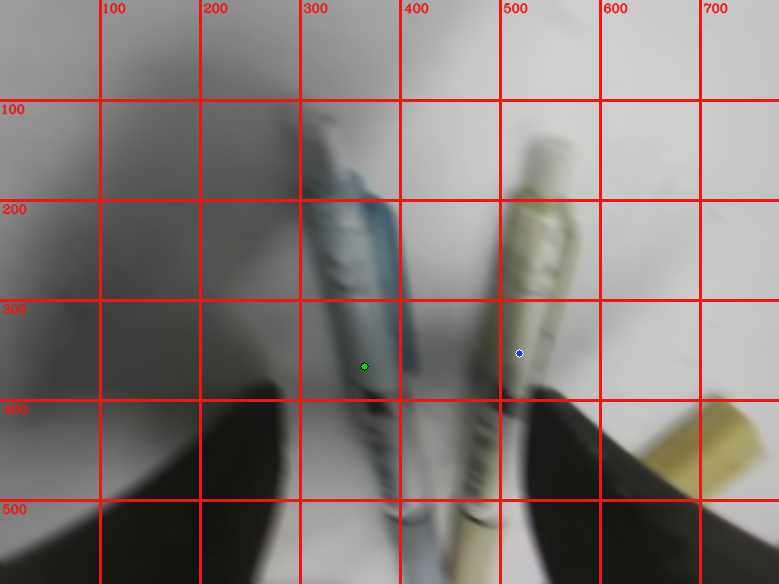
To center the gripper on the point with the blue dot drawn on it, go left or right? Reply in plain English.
To reach the point with the blue dot drawn on it, the hand has to go right.
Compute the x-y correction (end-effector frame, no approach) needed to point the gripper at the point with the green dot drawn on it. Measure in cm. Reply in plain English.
Lining the jaws up with the point with the green dot drawn on it requires a translation of 0.7 centimetres left and 1.4 centimetres up.
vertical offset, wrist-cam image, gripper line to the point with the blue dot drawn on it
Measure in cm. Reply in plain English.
In the tool frame, the up-or-down offset from the tool line to the point with the blue dot drawn on it is 1.2 centimetres up.
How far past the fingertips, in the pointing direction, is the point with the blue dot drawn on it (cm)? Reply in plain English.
Looking down the gripper's axis, the fingertips are behind the point with the blue dot drawn on it by 0.9 centimetres.
